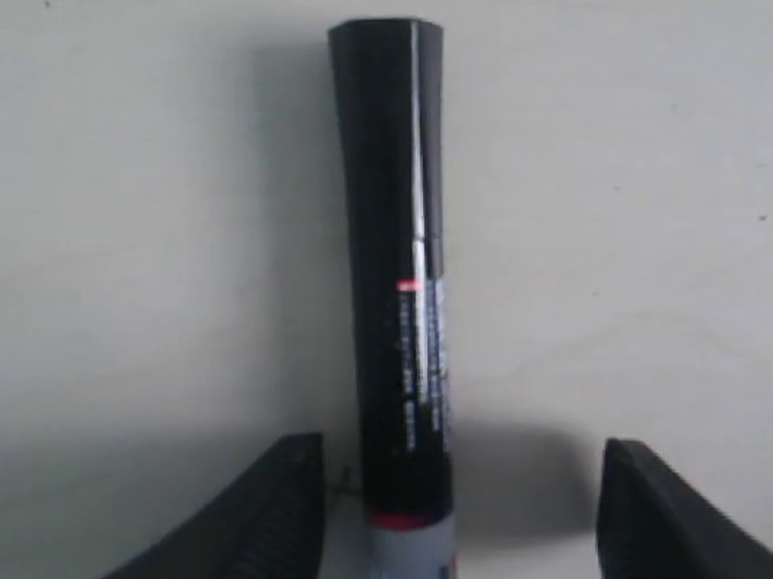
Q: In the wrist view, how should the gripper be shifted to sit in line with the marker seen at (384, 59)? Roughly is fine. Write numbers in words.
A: left: zero inches; up: three inches
